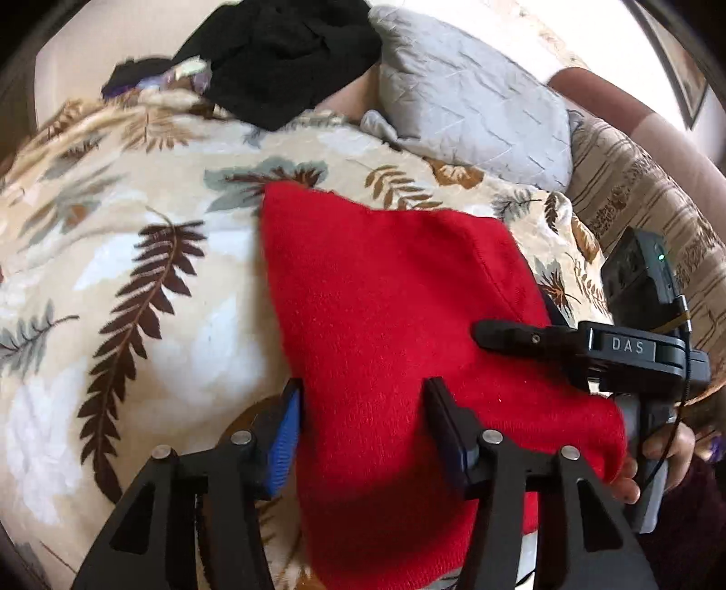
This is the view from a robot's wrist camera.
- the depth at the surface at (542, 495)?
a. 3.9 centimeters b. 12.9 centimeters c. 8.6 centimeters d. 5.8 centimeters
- d.
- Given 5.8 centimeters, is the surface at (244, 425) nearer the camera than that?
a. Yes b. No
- b.
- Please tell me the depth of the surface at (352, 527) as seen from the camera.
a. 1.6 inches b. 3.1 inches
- b.
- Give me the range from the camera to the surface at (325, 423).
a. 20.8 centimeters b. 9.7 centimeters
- b.
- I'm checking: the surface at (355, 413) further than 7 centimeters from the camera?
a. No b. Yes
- b.
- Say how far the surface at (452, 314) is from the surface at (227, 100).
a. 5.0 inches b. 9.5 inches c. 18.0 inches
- c.
